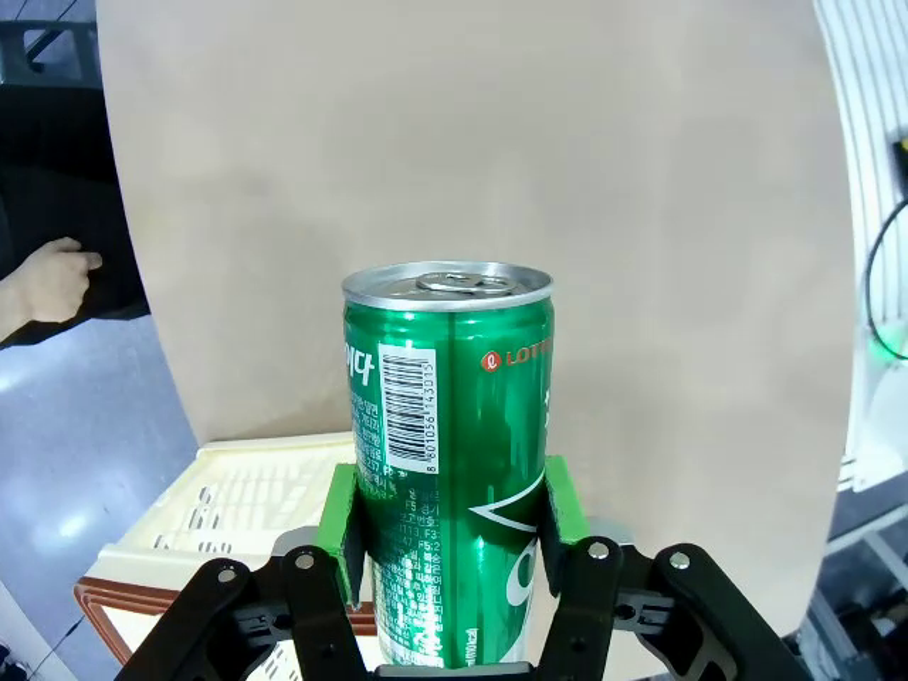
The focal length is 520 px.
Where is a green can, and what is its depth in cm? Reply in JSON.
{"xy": [449, 339], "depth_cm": 10.5}
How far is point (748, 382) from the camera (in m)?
0.38
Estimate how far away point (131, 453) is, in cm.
148.2
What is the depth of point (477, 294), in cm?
11.0
